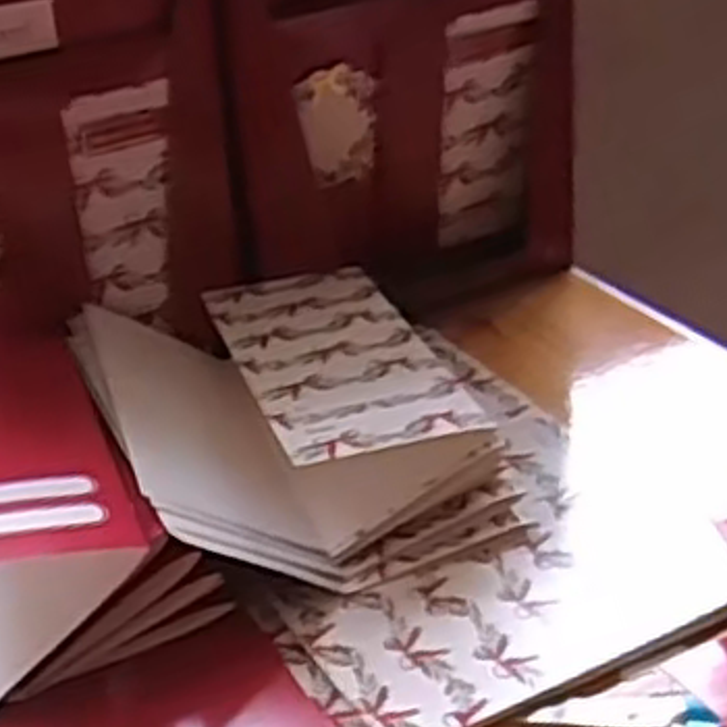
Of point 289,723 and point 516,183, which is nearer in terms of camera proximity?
point 289,723

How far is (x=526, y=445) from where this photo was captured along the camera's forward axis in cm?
60.1

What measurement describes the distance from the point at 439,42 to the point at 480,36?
0.088 feet

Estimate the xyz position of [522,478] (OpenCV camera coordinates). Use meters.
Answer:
(0.070, 0.051, 0.567)

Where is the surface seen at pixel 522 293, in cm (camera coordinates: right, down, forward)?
(9.5, -4.2, 76.5)

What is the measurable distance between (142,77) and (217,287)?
120mm

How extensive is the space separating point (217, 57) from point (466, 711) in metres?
0.334

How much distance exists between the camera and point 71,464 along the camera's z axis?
0.494 metres

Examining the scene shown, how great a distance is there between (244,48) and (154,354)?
156 mm

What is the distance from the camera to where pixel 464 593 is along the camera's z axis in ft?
1.675

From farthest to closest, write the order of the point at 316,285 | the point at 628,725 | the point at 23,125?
the point at 316,285
the point at 23,125
the point at 628,725

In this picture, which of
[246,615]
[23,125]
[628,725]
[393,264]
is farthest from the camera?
[393,264]

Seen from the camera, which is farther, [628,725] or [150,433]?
[150,433]

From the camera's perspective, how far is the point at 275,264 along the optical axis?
668mm

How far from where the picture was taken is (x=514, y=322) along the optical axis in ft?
2.350

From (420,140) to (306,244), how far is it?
0.297 feet

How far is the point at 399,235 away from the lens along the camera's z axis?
2.340 feet

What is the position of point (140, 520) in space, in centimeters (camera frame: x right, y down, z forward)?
(-8.4, 5.9, 47.3)

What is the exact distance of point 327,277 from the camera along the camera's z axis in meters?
0.654

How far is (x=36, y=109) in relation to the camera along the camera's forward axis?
23.18 inches

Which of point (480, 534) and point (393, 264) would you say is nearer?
point (480, 534)

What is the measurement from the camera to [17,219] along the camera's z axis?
60.3cm

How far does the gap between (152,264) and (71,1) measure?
0.455 ft
